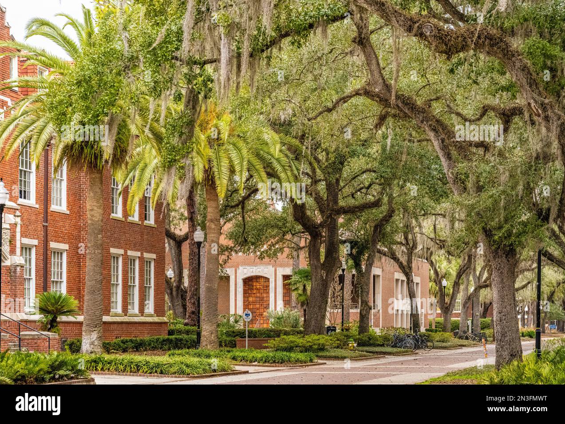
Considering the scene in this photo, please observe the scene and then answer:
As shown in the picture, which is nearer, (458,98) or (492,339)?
(458,98)

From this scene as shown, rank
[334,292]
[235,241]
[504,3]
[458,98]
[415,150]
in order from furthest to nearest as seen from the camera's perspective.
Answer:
1. [334,292]
2. [235,241]
3. [415,150]
4. [458,98]
5. [504,3]

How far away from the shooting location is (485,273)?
59.3m

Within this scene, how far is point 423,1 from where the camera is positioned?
17.9 metres

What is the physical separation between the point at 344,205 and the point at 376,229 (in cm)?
269

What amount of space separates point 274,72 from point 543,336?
5382 cm

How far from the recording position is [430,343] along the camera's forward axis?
148 ft

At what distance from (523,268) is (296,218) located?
23.5 m

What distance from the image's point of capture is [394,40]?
54.6 feet

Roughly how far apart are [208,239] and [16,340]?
7.33m

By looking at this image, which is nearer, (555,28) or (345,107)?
(555,28)

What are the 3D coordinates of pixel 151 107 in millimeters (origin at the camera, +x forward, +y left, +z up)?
(17496, 2947, 2363)

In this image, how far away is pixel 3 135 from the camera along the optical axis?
24690 millimetres

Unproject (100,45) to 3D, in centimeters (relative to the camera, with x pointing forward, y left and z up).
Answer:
(1767, 414, 380)

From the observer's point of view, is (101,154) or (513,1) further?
(101,154)

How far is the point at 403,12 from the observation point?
53.5ft

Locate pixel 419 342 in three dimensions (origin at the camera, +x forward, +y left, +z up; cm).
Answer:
(4151, -734, -695)

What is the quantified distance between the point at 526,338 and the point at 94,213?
158ft

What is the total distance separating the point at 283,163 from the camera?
2867 centimetres

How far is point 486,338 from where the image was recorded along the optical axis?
58053mm

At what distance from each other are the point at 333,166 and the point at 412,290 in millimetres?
18938

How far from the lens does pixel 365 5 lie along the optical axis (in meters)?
16.3

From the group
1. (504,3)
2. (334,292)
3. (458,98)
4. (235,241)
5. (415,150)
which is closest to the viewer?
(504,3)
